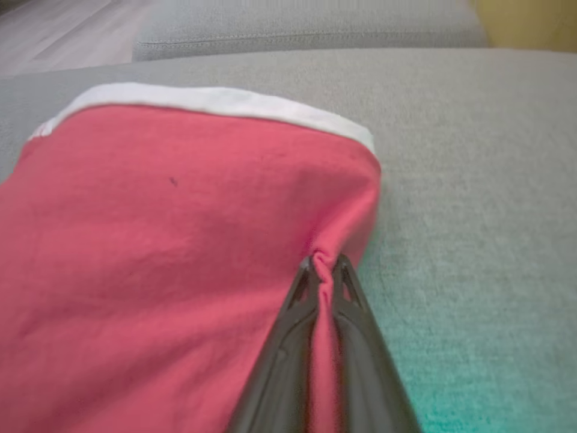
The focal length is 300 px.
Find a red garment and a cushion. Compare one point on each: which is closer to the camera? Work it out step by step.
Red garment: pixel (119, 262), depth ≈ 8.4 cm
Cushion: pixel (193, 27), depth ≈ 41.6 cm
Compare the depths: 8.4 < 41.6
Closer: red garment
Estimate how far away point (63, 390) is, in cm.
7.3
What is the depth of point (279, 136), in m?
0.11
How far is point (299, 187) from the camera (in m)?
0.10
